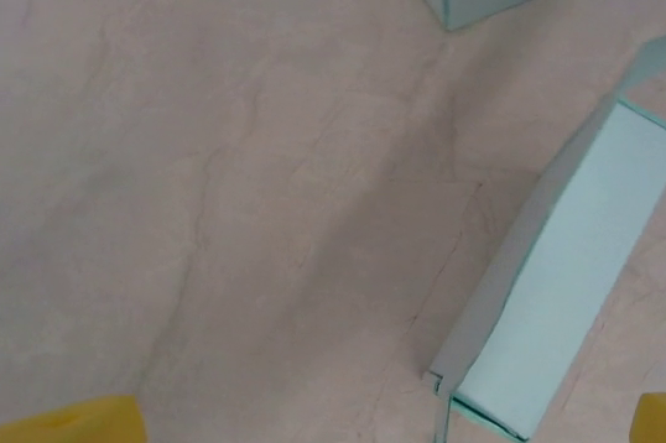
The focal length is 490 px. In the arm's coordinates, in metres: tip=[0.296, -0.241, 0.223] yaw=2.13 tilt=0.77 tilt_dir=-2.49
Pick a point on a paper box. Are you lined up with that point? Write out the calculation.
Paper box: at (498, 370)
Going straight down, the gripper lands at: (414, 401)
Offset right in the picture ≈ 0.036 m
Offset up in the picture ≈ 0.013 m
Picture right, in the arm's axes = (cos(yaw), sin(yaw)) = (cos(2.13), sin(2.13)) = (-0.531, 0.848)
Picture up, in the arm's axes = (-sin(yaw), cos(yaw)) = (-0.848, -0.531)
Move = offset right × picture right + offset up × picture up = 0.036 × (-0.531, 0.848) + 0.013 × (-0.848, -0.531) = (-0.030, 0.024) m
Goal = tip + move = (0.296, -0.241) + (-0.030, 0.024) = (0.266, -0.217) m
Length of the move = √((-0.030)² + 0.024²) = 0.038 m
Lined up (within 0.02 m)? 0.038 ≥ 0.02, so no
